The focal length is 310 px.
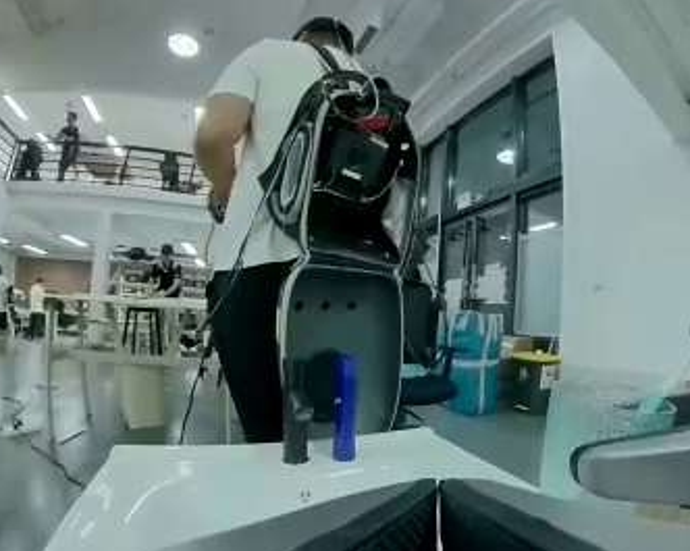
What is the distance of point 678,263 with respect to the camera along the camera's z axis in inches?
57.69

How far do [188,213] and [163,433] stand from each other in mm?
4804

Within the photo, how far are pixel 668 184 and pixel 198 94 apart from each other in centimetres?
705.9

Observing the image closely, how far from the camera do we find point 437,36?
429.1cm

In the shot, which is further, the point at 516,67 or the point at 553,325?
the point at 516,67

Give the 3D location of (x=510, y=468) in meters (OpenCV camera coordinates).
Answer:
(0.818, 1.000, 1.266)

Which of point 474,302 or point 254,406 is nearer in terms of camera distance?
point 254,406

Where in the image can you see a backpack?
[294,213]

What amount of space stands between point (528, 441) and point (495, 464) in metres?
0.474

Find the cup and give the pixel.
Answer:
[609, 412]

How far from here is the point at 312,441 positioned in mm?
537

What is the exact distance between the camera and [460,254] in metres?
4.470

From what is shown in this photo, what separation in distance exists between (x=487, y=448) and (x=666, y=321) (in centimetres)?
165.2

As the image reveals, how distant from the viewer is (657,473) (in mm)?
71

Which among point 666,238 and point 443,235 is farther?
point 443,235

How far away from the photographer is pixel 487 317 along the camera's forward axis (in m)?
2.310

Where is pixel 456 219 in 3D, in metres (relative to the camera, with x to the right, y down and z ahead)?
(1.686, -0.916, 4.694)

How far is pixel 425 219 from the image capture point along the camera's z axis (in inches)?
223.38

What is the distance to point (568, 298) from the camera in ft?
7.723
